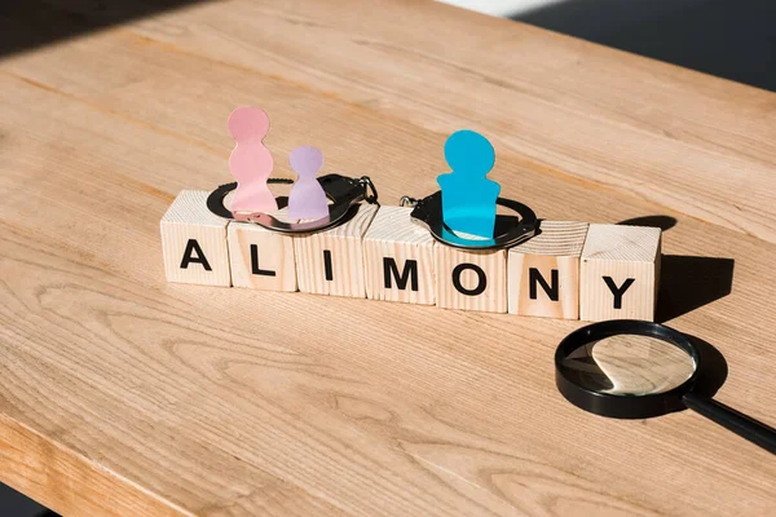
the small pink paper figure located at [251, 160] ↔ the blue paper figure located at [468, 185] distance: 5.6 in.
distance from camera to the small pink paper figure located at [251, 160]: 43.3 in.
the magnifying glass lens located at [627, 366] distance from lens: 39.1 in.
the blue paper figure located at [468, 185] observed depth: 41.2 in.
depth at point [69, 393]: 40.3 in.
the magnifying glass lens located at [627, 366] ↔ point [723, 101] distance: 15.3 in.
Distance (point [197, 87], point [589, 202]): 14.2 in.
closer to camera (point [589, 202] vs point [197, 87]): Point [589, 202].
